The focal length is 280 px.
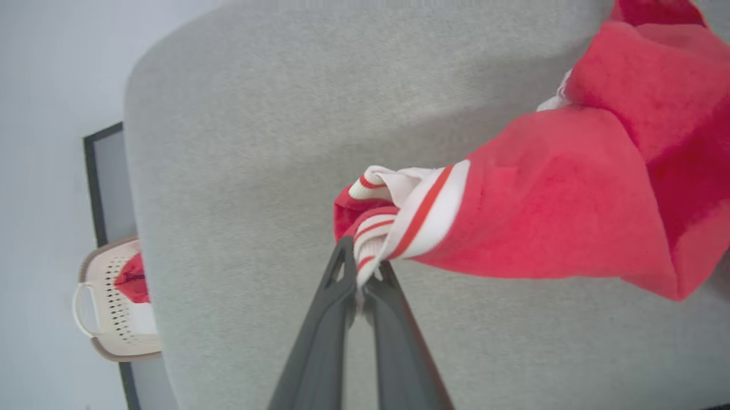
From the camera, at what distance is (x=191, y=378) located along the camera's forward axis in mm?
296

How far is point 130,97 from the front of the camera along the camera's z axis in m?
0.333

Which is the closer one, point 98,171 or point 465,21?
point 465,21

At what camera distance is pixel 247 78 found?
0.932 ft

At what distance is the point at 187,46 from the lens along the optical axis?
1.015 ft

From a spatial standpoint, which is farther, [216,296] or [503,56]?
[216,296]

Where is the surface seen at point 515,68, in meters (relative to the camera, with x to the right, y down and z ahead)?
(0.127, -0.126, 0.230)

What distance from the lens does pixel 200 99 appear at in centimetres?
29.8

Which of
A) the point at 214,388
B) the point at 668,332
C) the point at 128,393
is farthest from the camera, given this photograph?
the point at 128,393

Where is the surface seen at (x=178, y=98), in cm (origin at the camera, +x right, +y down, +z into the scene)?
(-20.8, -13.3, 30.7)

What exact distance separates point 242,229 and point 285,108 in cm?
12.7

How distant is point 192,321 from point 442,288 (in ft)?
0.855

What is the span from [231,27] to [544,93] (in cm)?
31.9

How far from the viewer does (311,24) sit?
274 mm

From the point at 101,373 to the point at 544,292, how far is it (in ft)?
3.226

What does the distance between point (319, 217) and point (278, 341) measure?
128mm

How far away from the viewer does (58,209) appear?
0.675 m

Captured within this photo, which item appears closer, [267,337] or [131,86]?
[267,337]

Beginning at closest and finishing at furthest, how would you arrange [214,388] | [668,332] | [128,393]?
[668,332], [214,388], [128,393]

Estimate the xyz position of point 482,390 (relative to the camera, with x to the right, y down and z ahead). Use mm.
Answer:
(104, 153, 241)

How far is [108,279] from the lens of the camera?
621 mm

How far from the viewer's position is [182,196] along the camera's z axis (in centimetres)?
29.9

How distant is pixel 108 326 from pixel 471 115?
0.844 metres
